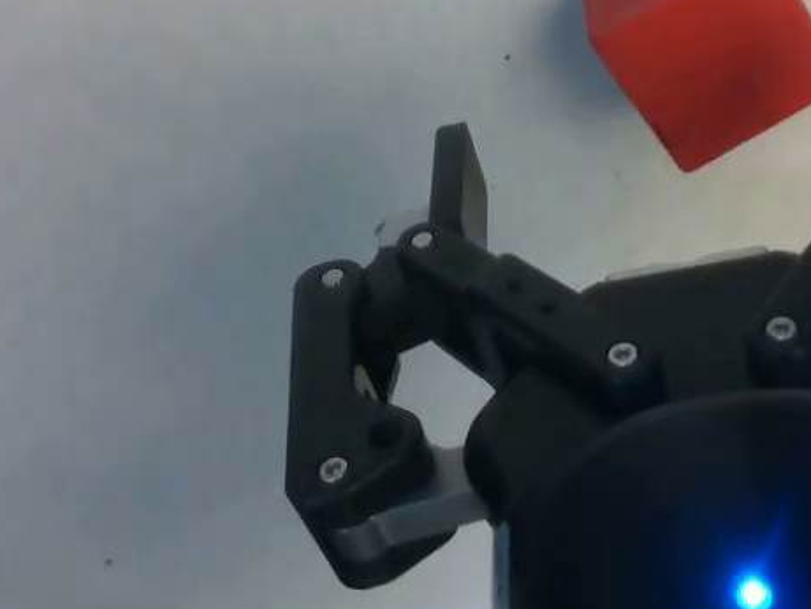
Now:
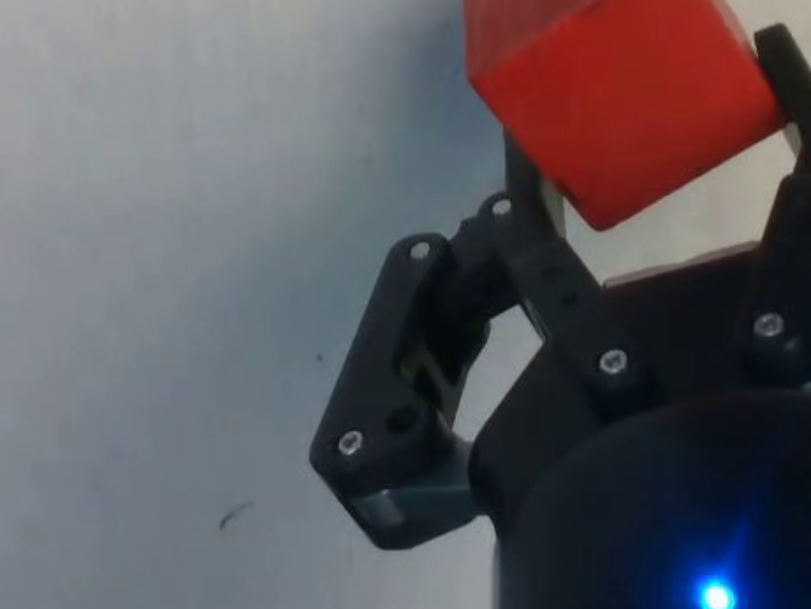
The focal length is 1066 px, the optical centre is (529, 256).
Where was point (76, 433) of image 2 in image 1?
[248, 112]
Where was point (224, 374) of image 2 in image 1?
[408, 65]
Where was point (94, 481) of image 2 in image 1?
[258, 168]
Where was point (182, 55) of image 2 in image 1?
out of view
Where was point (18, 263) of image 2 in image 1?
out of view
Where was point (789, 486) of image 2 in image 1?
on the gripper
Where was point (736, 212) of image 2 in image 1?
out of view
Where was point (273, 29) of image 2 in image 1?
out of view
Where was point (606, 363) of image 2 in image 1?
moved
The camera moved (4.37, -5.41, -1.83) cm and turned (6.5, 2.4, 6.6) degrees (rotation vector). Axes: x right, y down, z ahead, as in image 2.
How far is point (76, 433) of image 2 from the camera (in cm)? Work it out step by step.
Same point in image 1: (248, 112)
Lens distortion: small
With the camera's turn undone = (248, 112) rotated by (-6.5, -2.4, -6.6) degrees = (194, 268)
Shift in y = 268 - 433 = -165 px
Pixels from centre = 268 - 256 = 12 px
Depth = (focal length * move down - pixels from centre * move ahead) / shift = (1066 * (-5.41) - 12 * (-1.83)) / (-165) = (-5767.06 - (-21.96)) / (-165) = -5745.1 / (-165) = 34.8 cm
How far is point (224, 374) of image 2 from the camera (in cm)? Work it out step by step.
Same point in image 1: (408, 65)
Lens distortion: small
With the camera's turn undone = (408, 65) rotated by (-6.5, -2.4, -6.6) degrees = (350, 204)
Shift in y = 204 - 374 = -170 px
Pixels from centre = 204 - 256 = -52 px
Depth = (focal length * move down - pixels from centre * move ahead) / shift = (1066 * (-5.41) - (-52) * (-1.83)) / (-170) = (-5767.06 - 95.16) / (-170) = -5862.22 / (-170) = 34.5 cm
